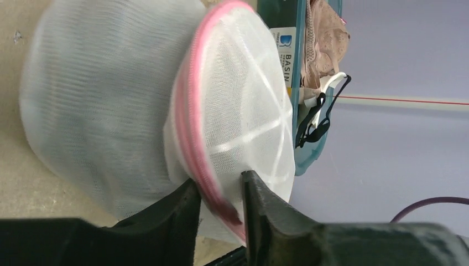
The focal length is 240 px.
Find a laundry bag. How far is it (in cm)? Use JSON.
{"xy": [155, 105], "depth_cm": 13.3}
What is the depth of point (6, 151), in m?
0.150
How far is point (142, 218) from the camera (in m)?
0.081
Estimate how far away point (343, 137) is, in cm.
65.4
